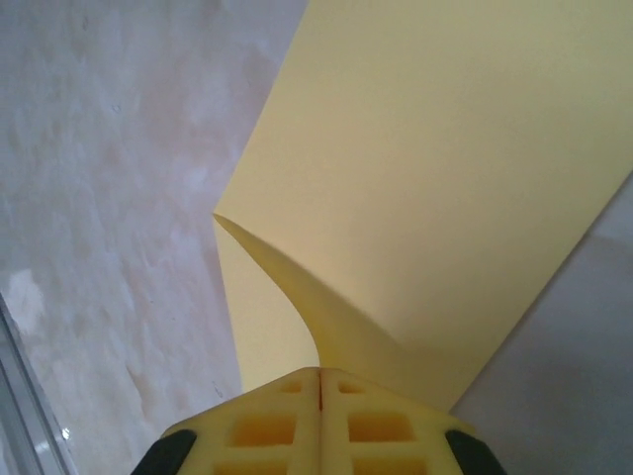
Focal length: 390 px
[request] What's the distance to the spot at pixel column 12, row 116 from the camera position?
[a] 25.7 cm [b] 54.8 cm
[reply] [a]
[request] Depth of the spot at pixel column 279, row 226 minus depth of the spot at pixel column 376, row 397?
[a] 2.2 cm [b] 3.4 cm [c] 5.2 cm [d] 1.5 cm
[reply] [c]
[request] Estimate the depth separation of the spot at pixel column 86, row 184 relative to the spot at pixel column 219, row 390.
[a] 9.1 cm [b] 5.6 cm [c] 3.5 cm
[reply] [b]
[request] Say the depth of the spot at pixel column 223, row 173.
[a] 3.0 cm [b] 14.2 cm [c] 1.4 cm [d] 6.5 cm
[reply] [b]
[request] Work out how far the spot at pixel column 141, row 341 is from the camera's viewpoint.
[a] 8.5 cm [b] 35.2 cm [c] 17.3 cm
[reply] [c]
[request] The spot at pixel column 12, row 116 is how far from the spot at pixel column 219, row 390?
[a] 112.5 cm [b] 52.5 cm [c] 11.4 cm [d] 24.5 cm
[reply] [d]
